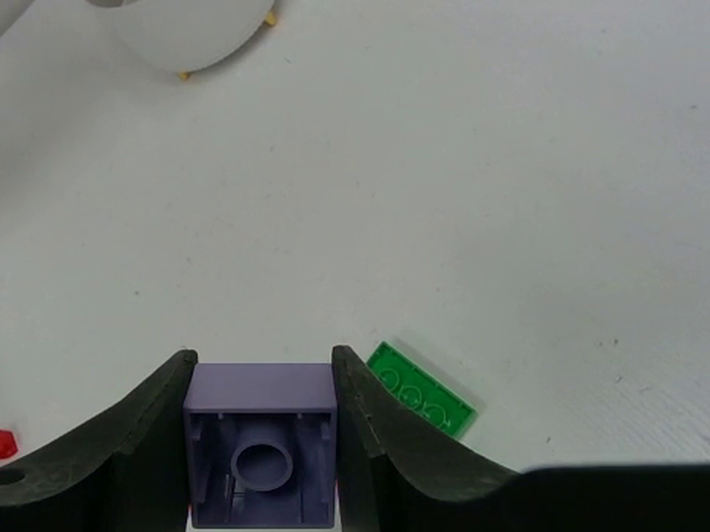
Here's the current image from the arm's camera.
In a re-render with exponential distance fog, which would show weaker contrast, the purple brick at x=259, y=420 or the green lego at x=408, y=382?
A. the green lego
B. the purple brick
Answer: A
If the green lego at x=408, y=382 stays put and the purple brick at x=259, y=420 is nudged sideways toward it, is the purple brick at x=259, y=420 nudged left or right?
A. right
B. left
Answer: A
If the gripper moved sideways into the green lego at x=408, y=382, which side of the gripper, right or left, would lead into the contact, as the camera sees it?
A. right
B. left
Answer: A
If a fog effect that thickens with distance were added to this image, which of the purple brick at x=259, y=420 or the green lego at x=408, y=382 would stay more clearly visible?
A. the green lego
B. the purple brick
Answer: B
